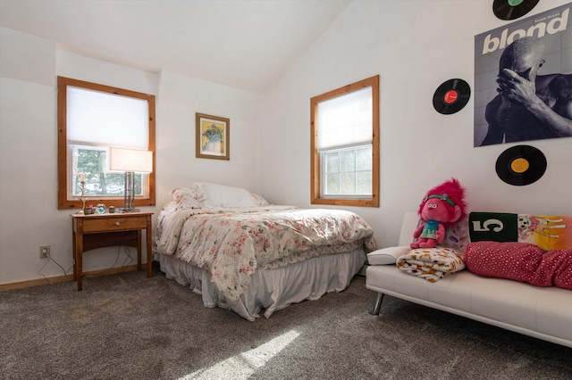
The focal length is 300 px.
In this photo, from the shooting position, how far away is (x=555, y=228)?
6.15 ft

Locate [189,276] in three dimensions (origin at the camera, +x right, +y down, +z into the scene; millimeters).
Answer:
(-881, 784, 2768)

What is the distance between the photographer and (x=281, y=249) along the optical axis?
221cm

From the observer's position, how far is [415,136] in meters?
2.78

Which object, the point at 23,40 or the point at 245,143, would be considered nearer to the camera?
the point at 23,40

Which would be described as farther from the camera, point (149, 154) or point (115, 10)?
point (149, 154)

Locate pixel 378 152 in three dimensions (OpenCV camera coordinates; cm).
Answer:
(93, -37, 306)

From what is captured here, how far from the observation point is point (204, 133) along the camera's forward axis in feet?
13.1

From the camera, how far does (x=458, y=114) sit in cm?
250

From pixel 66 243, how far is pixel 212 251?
72.9 inches

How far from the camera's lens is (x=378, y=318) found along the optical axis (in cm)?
209

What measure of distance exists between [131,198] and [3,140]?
1.17m

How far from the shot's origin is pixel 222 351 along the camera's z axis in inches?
66.4

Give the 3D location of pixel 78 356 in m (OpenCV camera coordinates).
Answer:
(-1.11, 0.89, 1.62)

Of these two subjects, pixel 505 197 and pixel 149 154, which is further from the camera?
pixel 149 154

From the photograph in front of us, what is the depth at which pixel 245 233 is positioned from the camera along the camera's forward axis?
6.81 ft

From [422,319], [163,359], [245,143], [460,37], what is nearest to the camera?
[163,359]

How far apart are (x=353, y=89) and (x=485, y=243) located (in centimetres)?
203

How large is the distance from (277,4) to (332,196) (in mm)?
2141

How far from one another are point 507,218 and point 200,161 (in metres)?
3.28

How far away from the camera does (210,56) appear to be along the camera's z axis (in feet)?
11.6

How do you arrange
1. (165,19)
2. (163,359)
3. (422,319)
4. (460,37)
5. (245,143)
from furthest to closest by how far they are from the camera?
(245,143) > (165,19) > (460,37) > (422,319) > (163,359)

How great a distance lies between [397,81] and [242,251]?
7.13 feet
